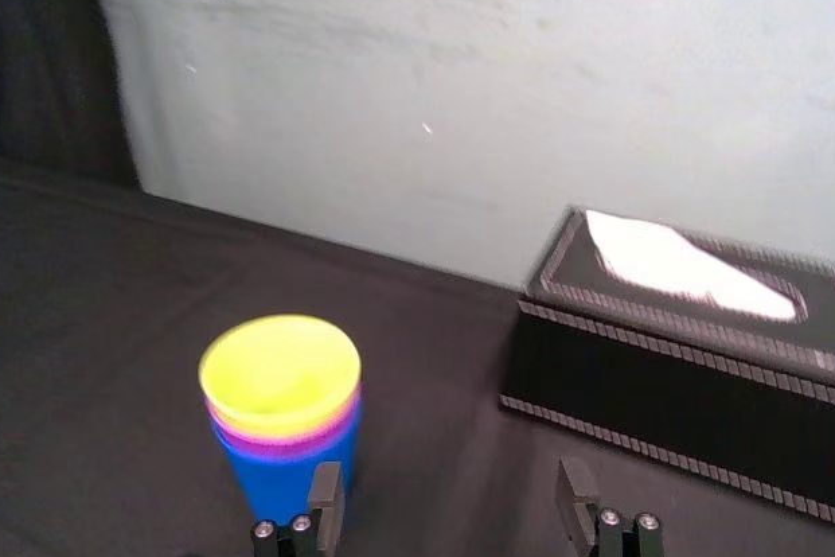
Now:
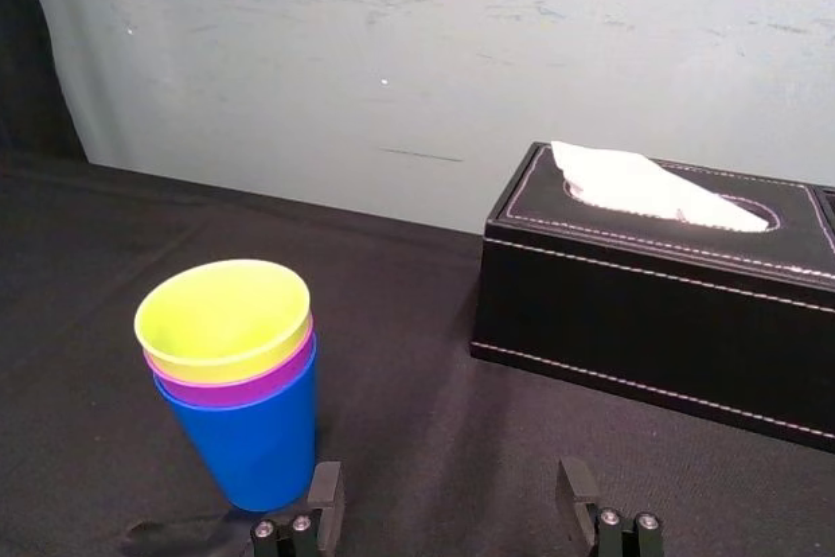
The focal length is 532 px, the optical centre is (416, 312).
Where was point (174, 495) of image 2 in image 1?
[215, 529]
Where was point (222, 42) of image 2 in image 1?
[277, 84]
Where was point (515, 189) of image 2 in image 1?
[550, 255]
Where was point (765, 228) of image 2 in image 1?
[793, 315]
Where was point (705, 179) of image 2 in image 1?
[735, 259]
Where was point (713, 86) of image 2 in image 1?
[749, 153]
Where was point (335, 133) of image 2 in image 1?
[377, 174]
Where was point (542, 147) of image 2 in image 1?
[578, 215]
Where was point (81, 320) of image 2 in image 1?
[136, 350]
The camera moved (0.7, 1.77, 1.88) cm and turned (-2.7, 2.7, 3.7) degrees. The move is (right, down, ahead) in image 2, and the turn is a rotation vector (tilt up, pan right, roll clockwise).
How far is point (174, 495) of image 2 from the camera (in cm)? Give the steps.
In image 1: (215, 529)
Lens distortion: small
Without the rotation = (215, 529) rotated by (2.7, -2.7, -3.7) degrees = (204, 517)
Parallax in x = 204 - 174 = 30 px
Pixels from centre = 204 - 416 = -212 px
Depth = (focal length · move right - pixels from centre · move ahead) / parallax = (532 · 0.7 - (-212) · 1.88) / 30 = (372.4 - (-398.56)) / 30 = 770.96 / 30 = 25.7 cm
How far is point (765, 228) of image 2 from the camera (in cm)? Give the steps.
In image 1: (793, 315)
Lens distortion: small
Without the rotation = (793, 315) rotated by (2.7, -2.7, -3.7) degrees = (756, 267)
Parallax in y = 267 - 228 = 39 px
Pixels from centre = 267 - 312 = -45 px
Depth = (focal length · move down - pixels from centre · move ahead) / parallax = (532 · 1.77 - (-45) · 1.88) / 39 = (941.64 - (-84.6)) / 39 = 1026.24 / 39 = 26.3 cm
